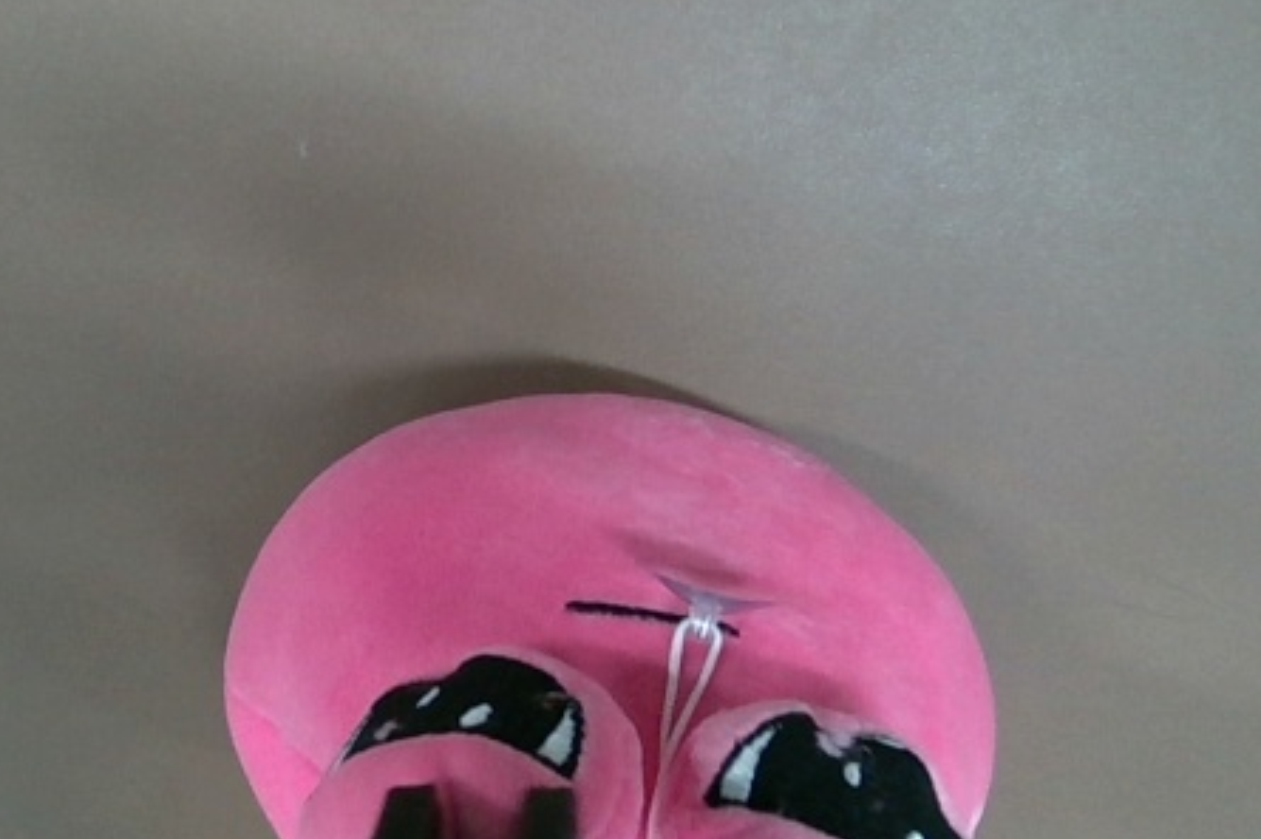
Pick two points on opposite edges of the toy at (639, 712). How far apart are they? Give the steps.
Physical size ≈ 20.7 cm
Edge pixels: (234, 728), (990, 699)
Size in pixels = √((990 - 234)² + (728 - 699)²) = 757 px
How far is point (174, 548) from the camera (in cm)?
34.5
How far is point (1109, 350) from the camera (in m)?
0.306
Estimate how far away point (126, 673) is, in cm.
35.9
